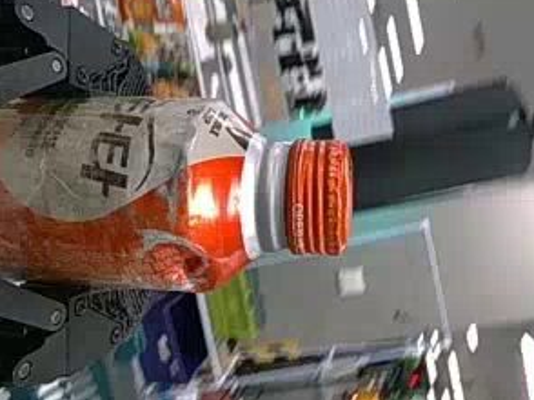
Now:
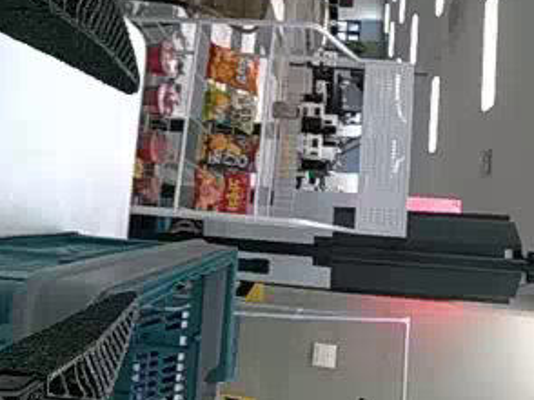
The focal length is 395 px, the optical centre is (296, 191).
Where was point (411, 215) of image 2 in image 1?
[395, 112]
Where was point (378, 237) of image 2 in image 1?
[364, 145]
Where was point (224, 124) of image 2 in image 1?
[161, 69]
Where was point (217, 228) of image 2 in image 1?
hidden
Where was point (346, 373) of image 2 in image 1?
[375, 293]
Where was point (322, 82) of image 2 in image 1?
[290, 10]
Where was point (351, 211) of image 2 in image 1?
[329, 129]
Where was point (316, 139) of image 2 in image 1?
[301, 74]
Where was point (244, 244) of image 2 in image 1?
hidden
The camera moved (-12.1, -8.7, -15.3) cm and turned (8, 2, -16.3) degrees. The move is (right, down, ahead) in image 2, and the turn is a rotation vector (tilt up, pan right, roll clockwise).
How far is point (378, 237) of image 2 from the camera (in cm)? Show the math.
In image 1: (364, 145)
Lens distortion: small
Without the rotation = (364, 145) rotated by (-8, -2, 16.3) degrees = (352, 219)
Parallax in x = 352 - 378 = -26 px
Pixels from centre = 352 - 296 = 56 px
Depth = (focal length * move right - pixels from centre * move ahead) / parallax = (395 * (-12.1) - 56 * (-15.3)) / (-26) = (-4779.5 - (-856.8)) / (-26) = -3922.7 / (-26) = 150.9 cm
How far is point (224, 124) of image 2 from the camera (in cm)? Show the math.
In image 1: (161, 69)
Lens distortion: small
Without the rotation = (161, 69) rotated by (-8, -2, 16.3) degrees = (182, 92)
Parallax in x = 182 - 224 = -42 px
Pixels from centre = 182 - 296 = -114 px
Depth = (focal length * move right - pixels from centre * move ahead) / parallax = (395 * (-12.1) - (-114) * (-15.3)) / (-42) = (-4779.5 - 1744.2) / (-42) = -6523.7 / (-42) = 155.3 cm
